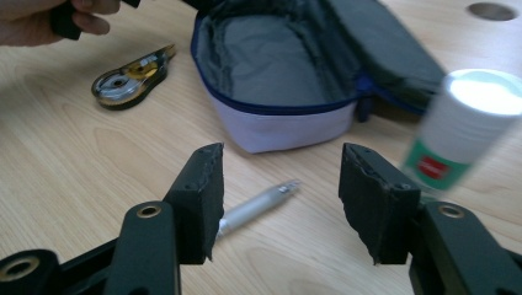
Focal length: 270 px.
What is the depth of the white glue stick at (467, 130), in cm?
9.5
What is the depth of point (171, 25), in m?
0.35
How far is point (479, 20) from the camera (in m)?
0.30
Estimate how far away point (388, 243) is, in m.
0.07
